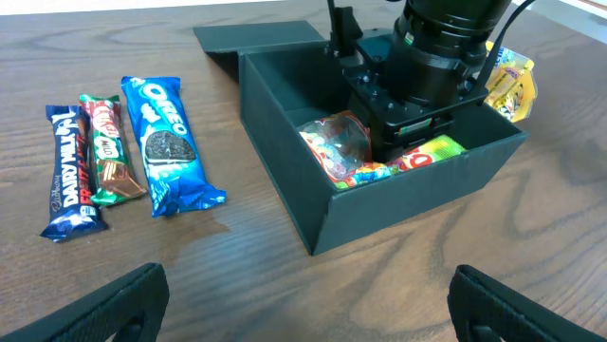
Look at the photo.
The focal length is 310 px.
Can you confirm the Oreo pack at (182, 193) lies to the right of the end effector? no
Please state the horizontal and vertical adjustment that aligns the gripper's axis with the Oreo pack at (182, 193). 9.4 cm to the left, then 4.6 cm down
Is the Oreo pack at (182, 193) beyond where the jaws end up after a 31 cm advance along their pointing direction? no
